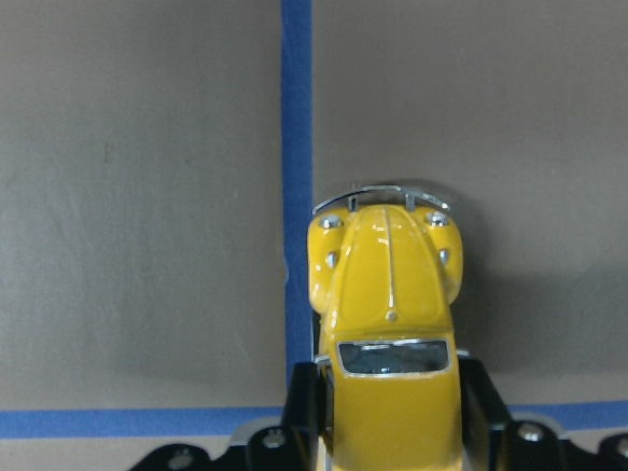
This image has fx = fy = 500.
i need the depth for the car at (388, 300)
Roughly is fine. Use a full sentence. Relative to the camera, the car at (388, 300) sits at a depth of 14 cm.
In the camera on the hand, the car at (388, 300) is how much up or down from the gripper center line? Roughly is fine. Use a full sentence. The up/down move of the end effector in its own frame that lines it up with the car at (388, 300) is 4 cm up.
